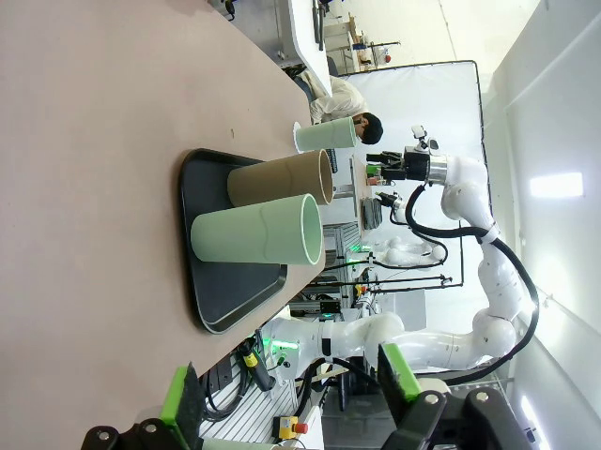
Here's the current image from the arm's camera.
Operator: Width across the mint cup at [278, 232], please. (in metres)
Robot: 0.072 meters
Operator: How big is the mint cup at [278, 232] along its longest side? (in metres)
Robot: 0.173 meters
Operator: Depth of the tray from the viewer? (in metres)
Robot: 0.508 meters
